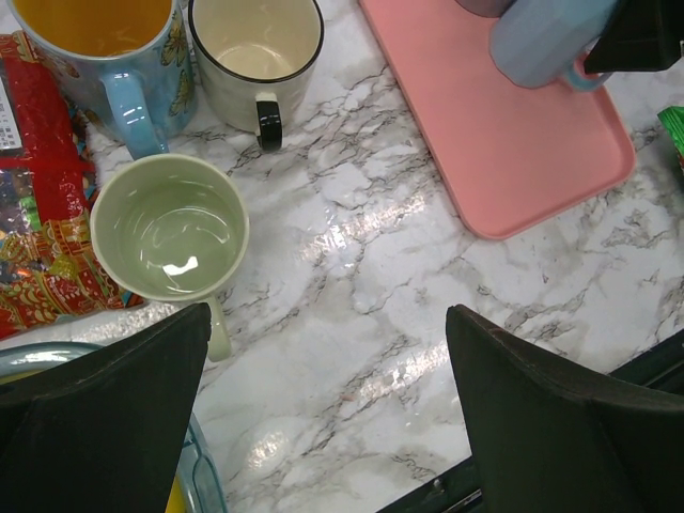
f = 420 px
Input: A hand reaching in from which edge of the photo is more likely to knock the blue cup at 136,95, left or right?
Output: Left.
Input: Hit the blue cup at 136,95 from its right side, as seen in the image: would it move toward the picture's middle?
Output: No.
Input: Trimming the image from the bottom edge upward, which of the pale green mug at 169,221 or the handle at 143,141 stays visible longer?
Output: The handle.
